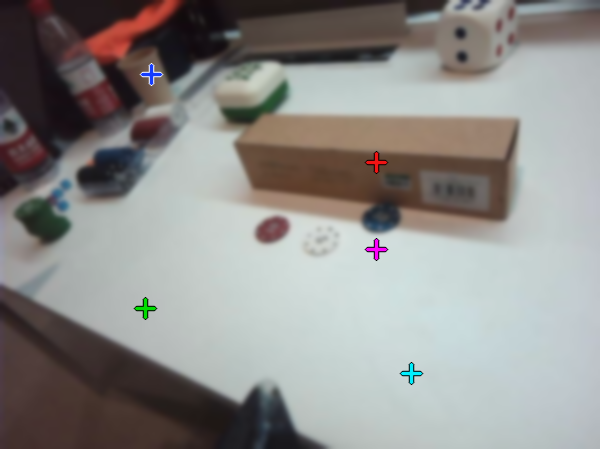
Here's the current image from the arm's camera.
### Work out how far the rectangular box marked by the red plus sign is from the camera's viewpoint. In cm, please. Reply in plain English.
40.9 cm, roughly.

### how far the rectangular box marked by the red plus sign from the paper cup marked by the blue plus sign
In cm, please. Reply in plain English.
Just about 52.1 cm.

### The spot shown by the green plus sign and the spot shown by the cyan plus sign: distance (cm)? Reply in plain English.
26.7 cm or so.

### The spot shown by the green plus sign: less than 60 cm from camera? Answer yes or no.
Yes

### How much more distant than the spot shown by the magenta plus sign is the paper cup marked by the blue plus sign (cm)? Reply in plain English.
34.7 cm behind.

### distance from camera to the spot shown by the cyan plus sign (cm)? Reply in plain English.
30.9 cm from the camera.

